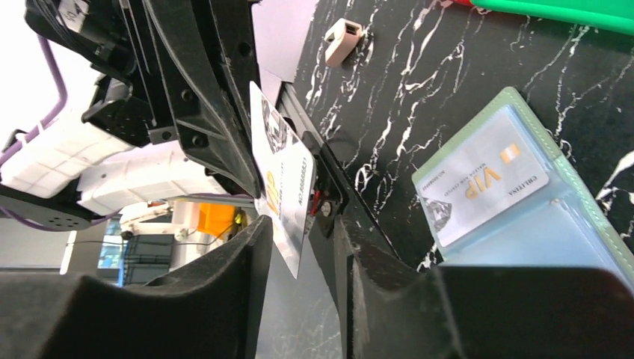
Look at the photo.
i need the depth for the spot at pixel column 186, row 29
0.167 meters

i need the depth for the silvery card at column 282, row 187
0.140 meters

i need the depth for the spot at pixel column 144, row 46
0.178 meters

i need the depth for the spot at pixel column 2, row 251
2.569 meters

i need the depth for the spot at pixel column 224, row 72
0.175 meters

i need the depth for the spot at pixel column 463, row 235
0.217 meters

